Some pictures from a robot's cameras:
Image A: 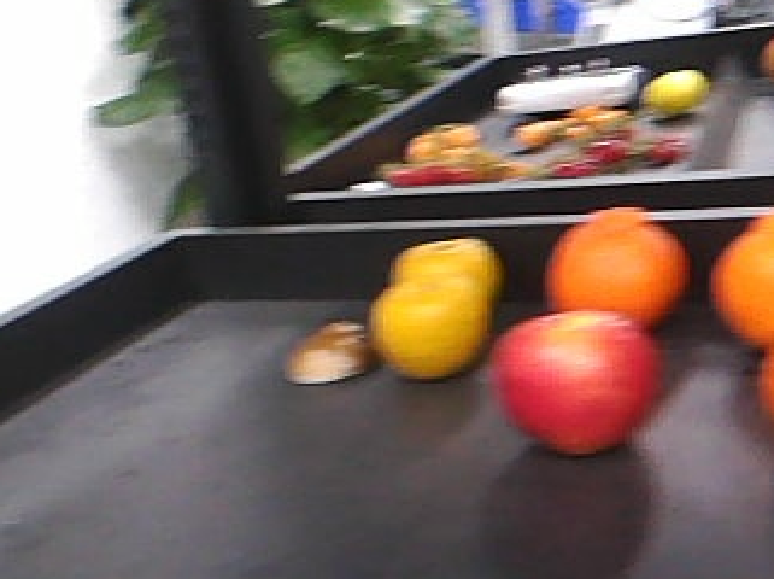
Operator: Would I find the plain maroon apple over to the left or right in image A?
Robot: right
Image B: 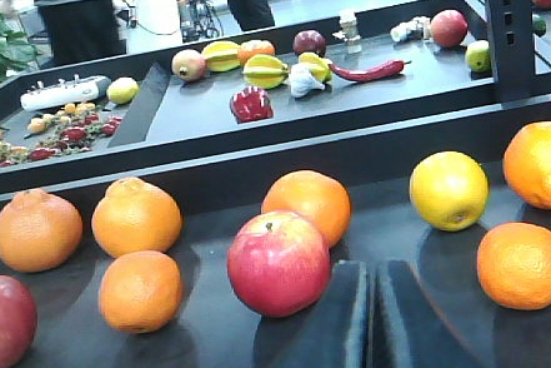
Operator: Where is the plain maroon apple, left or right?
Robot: left
